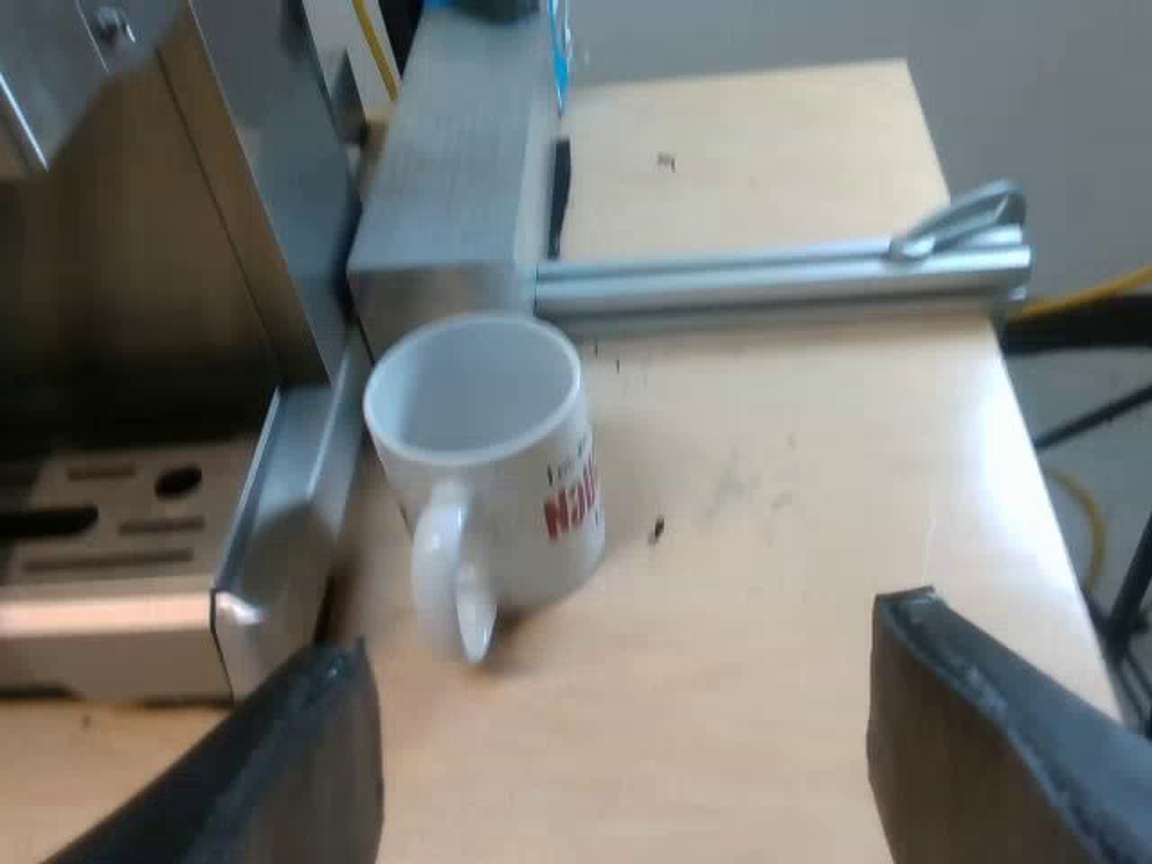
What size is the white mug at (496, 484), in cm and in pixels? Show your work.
Actual size ≈ 12.0 cm
Edge pixels: (453, 317), (528, 608)
Apparent size = sqrt((528 - 453)^2 + (608 - 317)^2) = 301 px
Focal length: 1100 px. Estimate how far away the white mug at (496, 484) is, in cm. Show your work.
Distance from the camera = focal length * actual size / apparent size = 1100 * 12.0 / 301 = 43.9 cm
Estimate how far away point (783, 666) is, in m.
0.418
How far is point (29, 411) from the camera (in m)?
0.483
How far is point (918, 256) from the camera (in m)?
0.535
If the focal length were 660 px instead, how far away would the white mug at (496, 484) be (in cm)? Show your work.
Distance from the camera = focal length * actual size / apparent size = 660 * 12.0 / 301 = 26.3 cm
